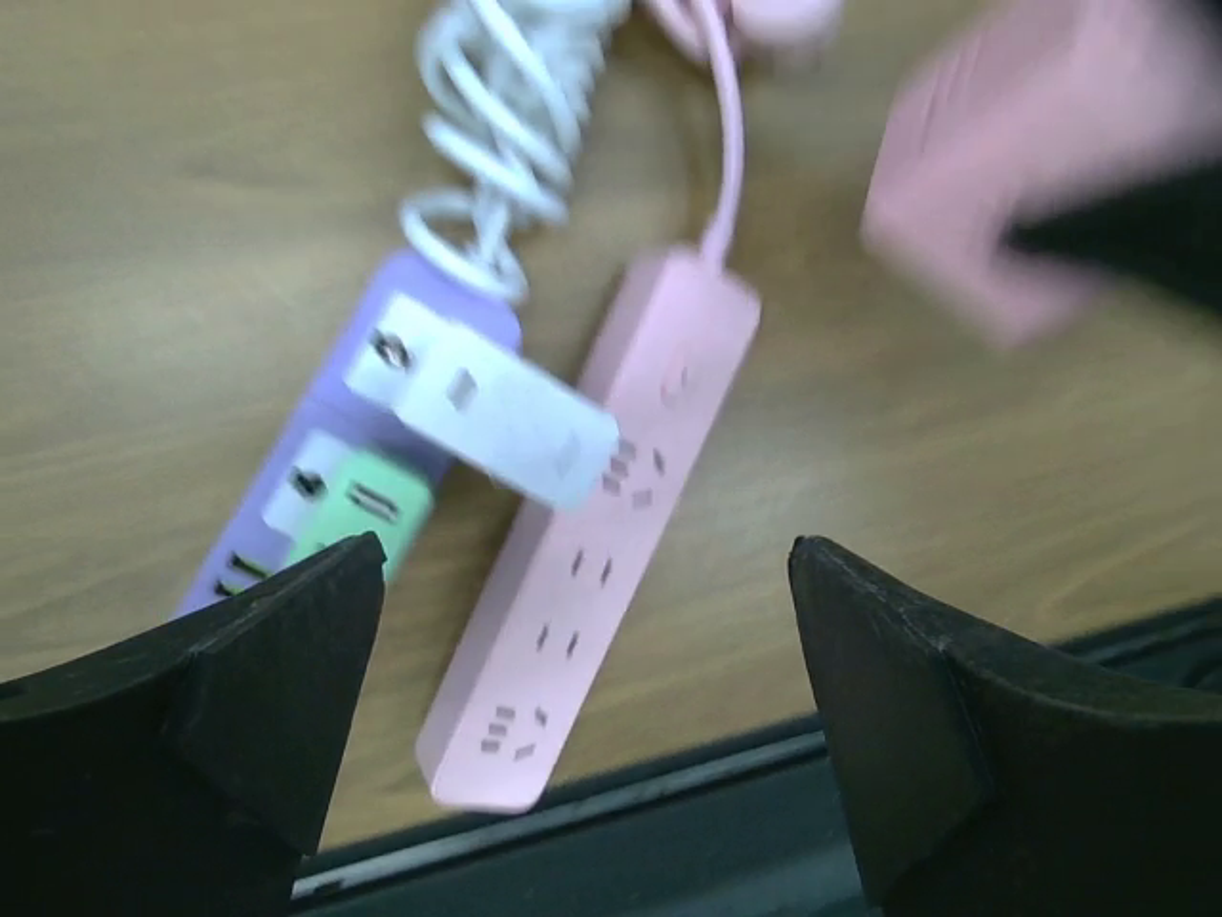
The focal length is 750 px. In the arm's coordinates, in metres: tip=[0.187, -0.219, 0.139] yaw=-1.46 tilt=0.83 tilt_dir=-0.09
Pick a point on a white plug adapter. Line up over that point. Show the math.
White plug adapter: at (495, 411)
Spot straight below the gripper: (555, 515)
Error right in the image ≈ -0.016 m
Error up in the image ≈ 0.027 m
Image right, in the arm's axes = (cos(yaw), sin(yaw)) = (cos(-1.46), sin(-1.46)) = (0.111, -0.994)
Image up, in the arm's axes = (-sin(yaw), cos(yaw)) = (0.994, 0.111)
Move = error right × image right + error up × image up = -0.016 × (0.111, -0.994) + 0.027 × (0.994, 0.111) = (0.025, 0.019) m
Target = tip + move = (0.187, -0.219) + (0.025, 0.019) = (0.212, -0.200) m
Length of the move = √(0.025² + 0.019²) = 0.031 m
Lined up to begin with (within 0.02 m)? 0.031 ≥ 0.02, so no
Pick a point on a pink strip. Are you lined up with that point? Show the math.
Pink strip: at (611, 518)
Spot straight below the gripper: (555, 515)
Error right in the image ≈ 0.025 m
Error up in the image ≈ -0.010 m
Image right, in the arm's axes = (cos(yaw), sin(yaw)) = (cos(-1.46), sin(-1.46)) = (0.111, -0.994)
Image up, in the arm's axes = (-sin(yaw), cos(yaw)) = (0.994, 0.111)
Move = error right × image right + error up × image up = 0.025 × (0.111, -0.994) + (-0.010) × (0.994, 0.111) = (-0.007, -0.026) m
Target = tip + move = (0.187, -0.219) + (-0.007, -0.026) = (0.180, -0.245) m
Length of the move = √((-0.007)² + (-0.026)²) = 0.027 m
Lined up (within 0.02 m)? 0.027 ≥ 0.02, so no
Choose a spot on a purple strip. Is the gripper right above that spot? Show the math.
Purple strip: at (262, 512)
Spot straight below the gripper: (555, 515)
Error right in the image ≈ -0.087 m
Error up in the image ≈ -0.004 m
Image right, in the arm's axes = (cos(yaw), sin(yaw)) = (cos(-1.46), sin(-1.46)) = (0.111, -0.994)
Image up, in the arm's axes = (-sin(yaw), cos(yaw)) = (0.994, 0.111)
Move = error right × image right + error up × image up = -0.087 × (0.111, -0.994) + (-0.004) × (0.994, 0.111) = (-0.014, 0.086) m
Target = tip + move = (0.187, -0.219) + (-0.014, 0.086) = (0.173, -0.133) m
Length of the move = √((-0.014)² + 0.086²) = 0.087 m
Lined up (within 0.02 m)? 0.087 ≥ 0.02, so no
